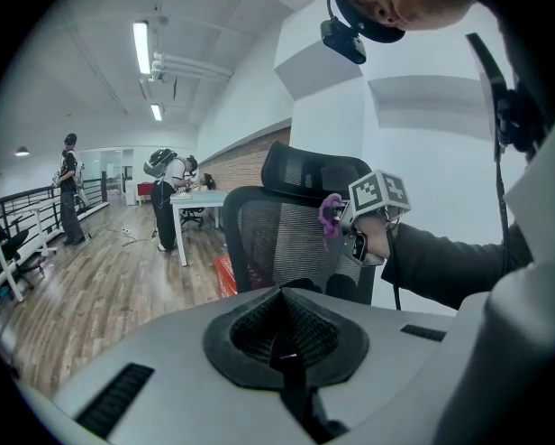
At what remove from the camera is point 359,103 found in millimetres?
376

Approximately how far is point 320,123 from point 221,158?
7.458 feet

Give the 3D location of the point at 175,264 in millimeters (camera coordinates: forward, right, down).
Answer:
(1374, -1226, 513)

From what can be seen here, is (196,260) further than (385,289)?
Yes

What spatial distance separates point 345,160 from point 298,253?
34.7 cm

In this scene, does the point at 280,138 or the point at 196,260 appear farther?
the point at 196,260

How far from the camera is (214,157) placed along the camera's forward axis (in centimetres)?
258.6

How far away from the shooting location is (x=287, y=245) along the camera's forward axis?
0.364m

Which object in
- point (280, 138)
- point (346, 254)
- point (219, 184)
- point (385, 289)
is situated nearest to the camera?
point (346, 254)

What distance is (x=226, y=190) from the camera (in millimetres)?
2172

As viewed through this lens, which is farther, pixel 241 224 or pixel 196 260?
pixel 196 260

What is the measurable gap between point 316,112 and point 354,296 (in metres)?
0.801

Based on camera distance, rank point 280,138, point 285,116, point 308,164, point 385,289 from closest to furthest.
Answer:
point 308,164
point 385,289
point 285,116
point 280,138

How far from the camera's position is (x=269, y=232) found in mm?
355

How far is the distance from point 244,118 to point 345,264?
1.624 m

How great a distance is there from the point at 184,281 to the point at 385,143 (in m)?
1.866

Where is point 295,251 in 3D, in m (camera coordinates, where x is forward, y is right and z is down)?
(0.367, 0.048, 0.079)

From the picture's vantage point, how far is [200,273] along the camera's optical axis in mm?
1334

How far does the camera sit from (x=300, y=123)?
621 millimetres

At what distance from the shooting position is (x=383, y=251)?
0.195 m

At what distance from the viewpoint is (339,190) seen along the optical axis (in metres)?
0.405

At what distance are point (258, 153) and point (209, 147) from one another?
1934 mm

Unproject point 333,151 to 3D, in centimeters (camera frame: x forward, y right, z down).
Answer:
(50.4, 23.5, -29.8)
